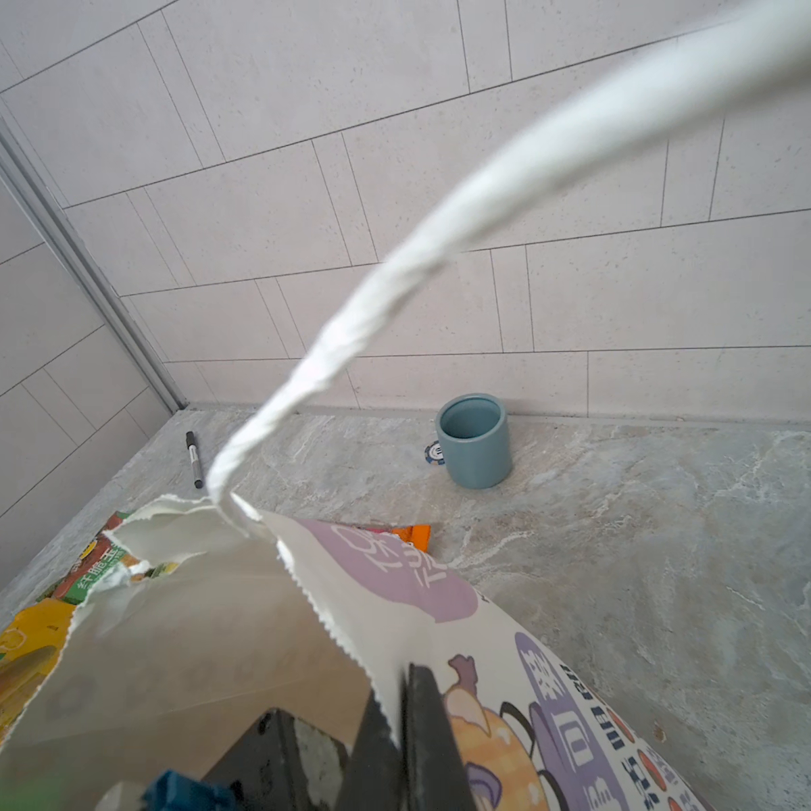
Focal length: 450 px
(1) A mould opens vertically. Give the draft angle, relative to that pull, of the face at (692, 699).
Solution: 90°
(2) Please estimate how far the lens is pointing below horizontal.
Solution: 35°
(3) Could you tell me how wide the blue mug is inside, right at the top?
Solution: 65 mm
